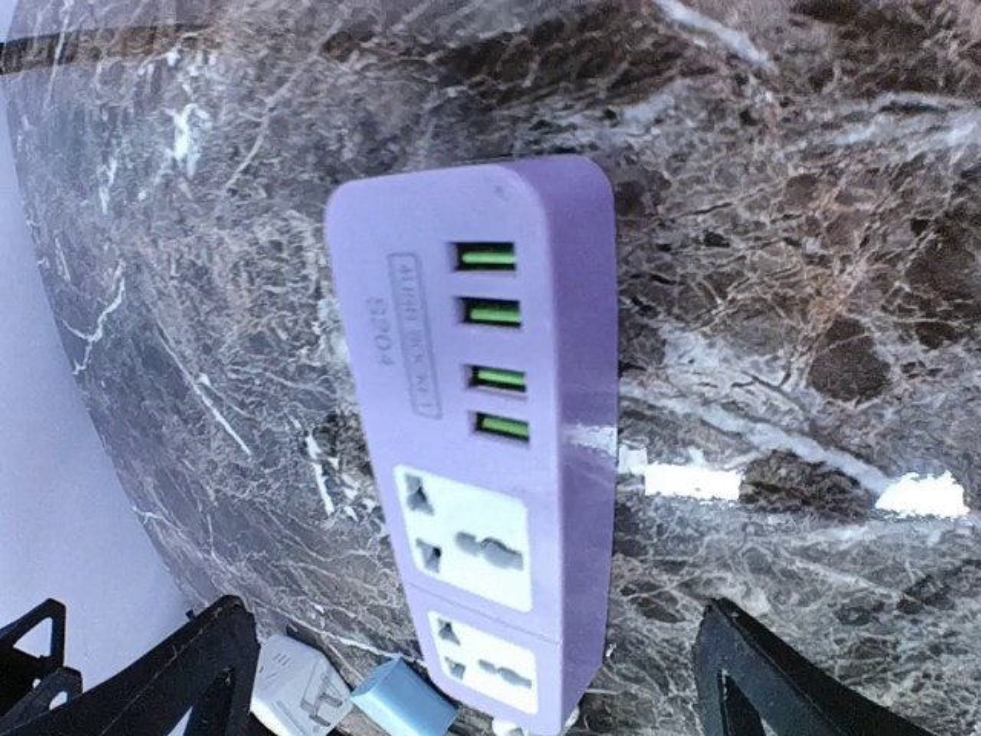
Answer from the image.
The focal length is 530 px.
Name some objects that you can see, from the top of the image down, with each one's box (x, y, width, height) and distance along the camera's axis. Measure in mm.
- purple power strip: [326, 156, 292, 578]; 90 mm
- light blue box: [351, 659, 106, 77]; 214 mm

